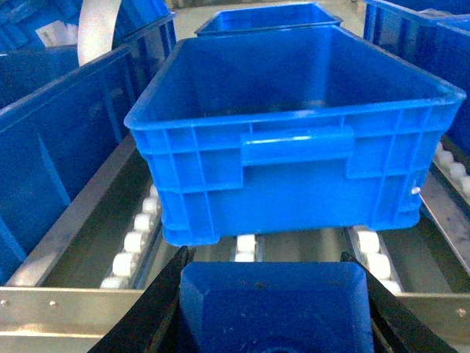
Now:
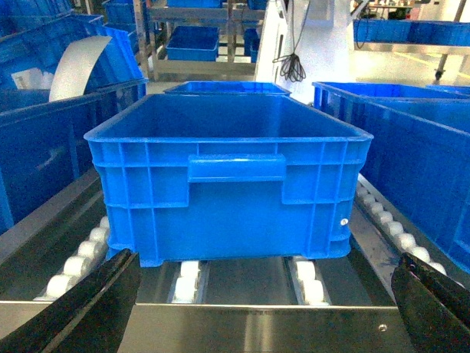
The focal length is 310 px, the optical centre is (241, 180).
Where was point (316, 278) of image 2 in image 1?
[380, 250]
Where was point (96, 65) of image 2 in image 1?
[119, 11]
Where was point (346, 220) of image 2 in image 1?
[418, 189]
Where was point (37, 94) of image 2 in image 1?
[65, 50]
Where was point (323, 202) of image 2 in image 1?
[394, 174]
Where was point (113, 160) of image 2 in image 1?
[158, 146]
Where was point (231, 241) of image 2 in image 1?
[289, 216]
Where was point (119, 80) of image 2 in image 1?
[146, 22]
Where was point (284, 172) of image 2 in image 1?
[351, 148]
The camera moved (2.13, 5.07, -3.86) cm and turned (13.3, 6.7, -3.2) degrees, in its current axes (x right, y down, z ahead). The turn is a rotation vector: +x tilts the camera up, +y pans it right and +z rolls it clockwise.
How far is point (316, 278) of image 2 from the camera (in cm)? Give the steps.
Same point in image 1: (380, 250)
Lens distortion: small
Without the rotation = (380, 250) rotated by (-13.3, -6.7, 3.2) degrees = (342, 333)
Parallax in y = 333 − 278 = 55 px
Pixels from centre = 333 − 180 = 153 px
Depth = (focal length × move down − pixels from centre × move ahead) ÷ parallax = (310 × 5.07 − 153 × (-3.86)) ÷ 55 = (1571.7 − (-590.58)) ÷ 55 = 2162.28 ÷ 55 = 39.3 cm
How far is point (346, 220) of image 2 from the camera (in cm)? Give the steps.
Same point in image 1: (418, 189)
Lens distortion: small
Without the rotation = (418, 189) rotated by (-13.3, -6.7, 3.2) degrees = (375, 269)
Parallax in y = 269 − 220 = 49 px
Pixels from centre = 269 − 180 = 89 px
Depth = (focal length × move down − pixels from centre × move ahead) ÷ parallax = (310 × 5.07 − 89 × (-3.86)) ÷ 49 = (1571.7 − (-343.54)) ÷ 49 = 1915.24 ÷ 49 = 39.1 cm
